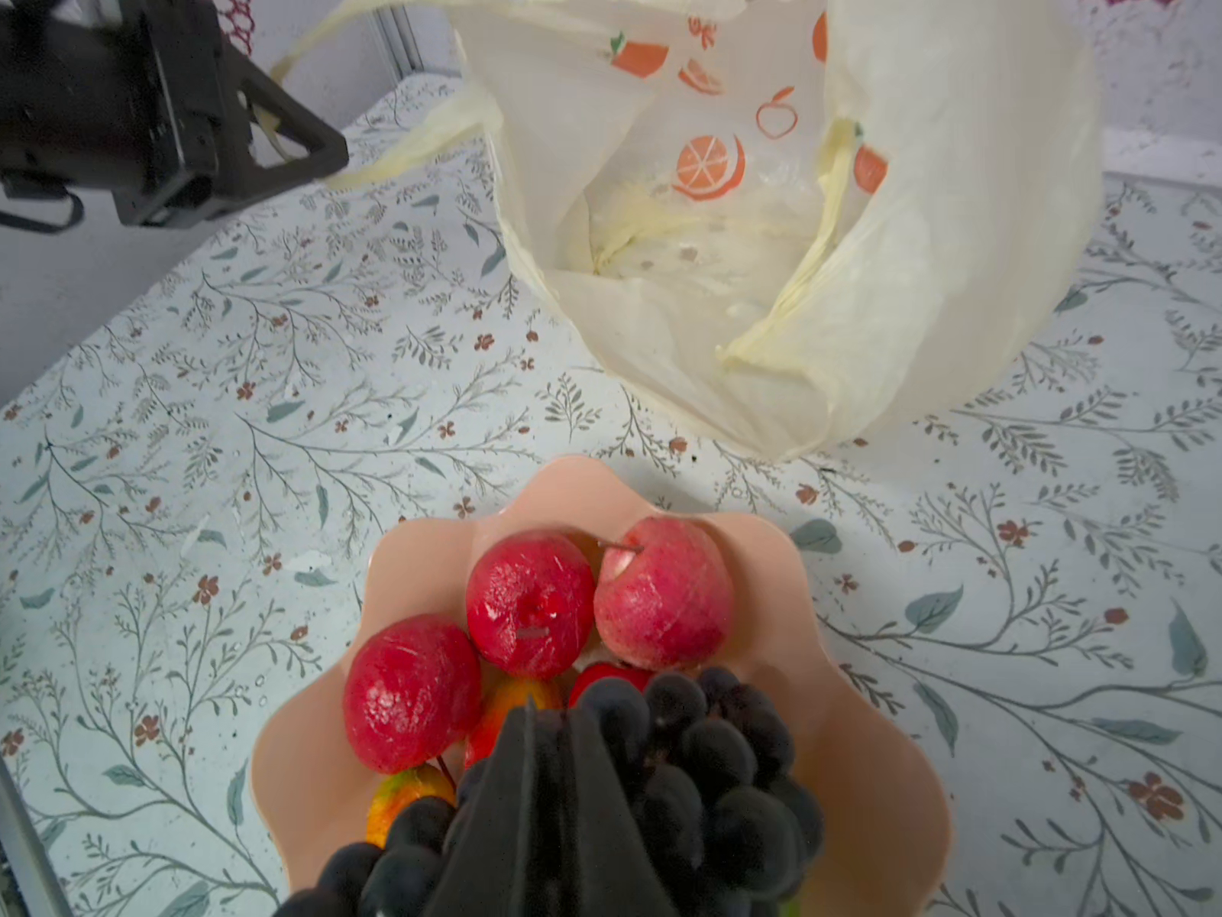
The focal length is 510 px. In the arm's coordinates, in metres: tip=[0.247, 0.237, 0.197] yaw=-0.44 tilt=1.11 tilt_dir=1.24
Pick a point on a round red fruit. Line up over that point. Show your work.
Round red fruit: at (412, 692)
Spot straight below the gripper: (553, 741)
Error right in the image ≈ -0.081 m
Error up in the image ≈ 0.035 m
Image right, in the arm's axes = (cos(yaw), sin(yaw)) = (cos(-0.44), sin(-0.44)) = (0.905, -0.426)
Image up, in the arm's axes = (-sin(yaw), cos(yaw)) = (0.426, 0.905)
Move = error right · image right + error up · image up = -0.081 · (0.905, -0.426) + 0.035 · (0.426, 0.905) = (-0.058, 0.066) m
Goal = tip + move = (0.247, 0.237) + (-0.058, 0.066) = (0.189, 0.303) m
Length of the move = √((-0.058)² + 0.066²) = 0.088 m
Already lined up (within 0.02 m)? 0.088 ≥ 0.02, so no
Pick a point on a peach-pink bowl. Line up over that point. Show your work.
Peach-pink bowl: at (870, 775)
Spot straight below the gripper: (553, 741)
Error right in the image ≈ 0.090 m
Error up in the image ≈ 0.007 m, ignoring height (the point only appears below the landing spot because of the viewpoint)
Image right, in the arm's axes = (cos(yaw), sin(yaw)) = (cos(-0.44), sin(-0.44)) = (0.905, -0.426)
Image up, in the arm's axes = (-sin(yaw), cos(yaw)) = (0.426, 0.905)
Move = error right · image right + error up · image up = 0.090 · (0.905, -0.426) + 0.007 · (0.426, 0.905) = (0.084, -0.032) m
Goal = tip + move = (0.247, 0.237) + (0.084, -0.032) = (0.331, 0.205) m
Length of the move = √(0.084² + (-0.032)²) = 0.090 m
Already lined up (within 0.02 m)? 0.090 ≥ 0.02, so no
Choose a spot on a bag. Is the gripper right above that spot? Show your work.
Bag: at (809, 310)
Spot straight below the gripper: (553, 741)
Error right in the image ≈ 0.100 m
Error up in the image ≈ 0.162 m
Image right, in the arm's axes = (cos(yaw), sin(yaw)) = (cos(-0.44), sin(-0.44)) = (0.905, -0.426)
Image up, in the arm's axes = (-sin(yaw), cos(yaw)) = (0.426, 0.905)
Move = error right · image right + error up · image up = 0.100 · (0.905, -0.426) + 0.162 · (0.426, 0.905) = (0.160, 0.104) m
Goal = tip + move = (0.247, 0.237) + (0.160, 0.104) = (0.407, 0.341) m
Length of the move = √(0.160² + 0.104²) = 0.191 m
Lined up (within 0.02 m)? 0.191 ≥ 0.02, so no
